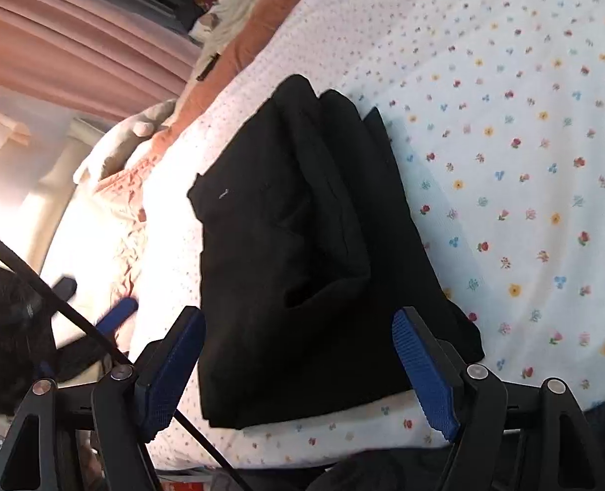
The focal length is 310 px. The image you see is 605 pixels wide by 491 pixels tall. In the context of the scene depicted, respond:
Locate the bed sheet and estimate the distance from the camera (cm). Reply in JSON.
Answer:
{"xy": [525, 143], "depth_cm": 17.9}

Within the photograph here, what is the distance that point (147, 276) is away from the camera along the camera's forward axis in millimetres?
813

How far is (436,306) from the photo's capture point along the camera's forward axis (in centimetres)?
19.4

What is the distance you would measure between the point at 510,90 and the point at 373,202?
15.6cm

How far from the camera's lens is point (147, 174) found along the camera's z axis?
1075 millimetres

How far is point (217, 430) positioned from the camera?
33.4cm

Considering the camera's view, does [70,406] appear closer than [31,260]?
Yes

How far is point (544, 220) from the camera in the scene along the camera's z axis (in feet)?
0.526

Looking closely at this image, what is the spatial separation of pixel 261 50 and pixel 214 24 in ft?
2.907

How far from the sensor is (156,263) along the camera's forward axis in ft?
2.550

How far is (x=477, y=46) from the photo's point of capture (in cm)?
23.1

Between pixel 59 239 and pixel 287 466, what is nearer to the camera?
pixel 287 466

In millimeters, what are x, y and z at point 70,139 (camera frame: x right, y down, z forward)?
(-1466, -660, 1531)

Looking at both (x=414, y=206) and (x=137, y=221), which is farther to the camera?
(x=137, y=221)

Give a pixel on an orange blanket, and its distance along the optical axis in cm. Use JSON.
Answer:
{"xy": [252, 29], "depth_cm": 75.1}

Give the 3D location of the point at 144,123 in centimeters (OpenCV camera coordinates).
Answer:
(-68.4, -52.4, 118.6)

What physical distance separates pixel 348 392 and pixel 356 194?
16.3 cm

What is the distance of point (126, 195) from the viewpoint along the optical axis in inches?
41.75

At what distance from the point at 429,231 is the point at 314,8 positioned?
2.292ft
